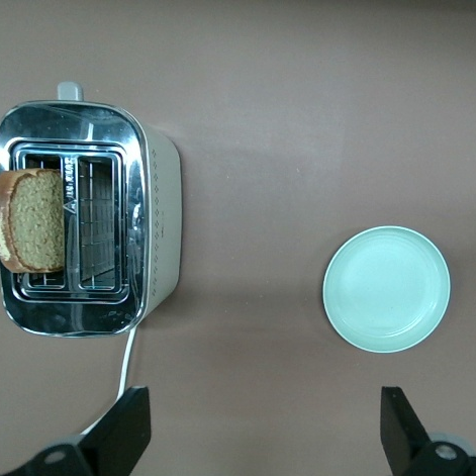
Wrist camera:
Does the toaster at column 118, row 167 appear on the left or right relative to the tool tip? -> left
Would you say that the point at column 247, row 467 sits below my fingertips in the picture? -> yes
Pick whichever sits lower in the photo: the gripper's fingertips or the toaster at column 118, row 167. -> the gripper's fingertips
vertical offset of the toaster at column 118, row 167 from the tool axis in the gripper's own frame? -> up by 4.8 inches
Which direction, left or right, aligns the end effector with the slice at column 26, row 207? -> left
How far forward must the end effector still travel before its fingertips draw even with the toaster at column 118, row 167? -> 9.7 inches
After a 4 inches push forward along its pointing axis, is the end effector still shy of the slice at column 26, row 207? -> yes
